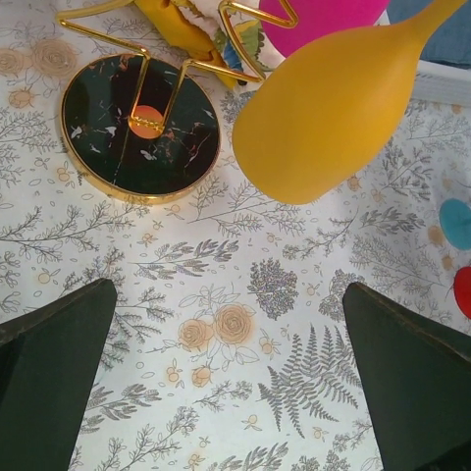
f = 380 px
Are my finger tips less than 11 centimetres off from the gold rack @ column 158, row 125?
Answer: no
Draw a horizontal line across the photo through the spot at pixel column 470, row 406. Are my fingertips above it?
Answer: yes
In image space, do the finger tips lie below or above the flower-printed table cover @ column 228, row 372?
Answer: above
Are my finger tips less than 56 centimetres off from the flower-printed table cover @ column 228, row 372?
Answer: yes
